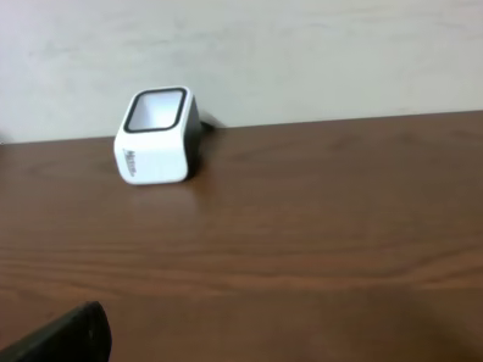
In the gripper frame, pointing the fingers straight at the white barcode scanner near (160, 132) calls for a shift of 16.7cm to the left and 6.4cm down.
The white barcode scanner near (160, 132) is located 42.0cm from the end effector's fingertips.
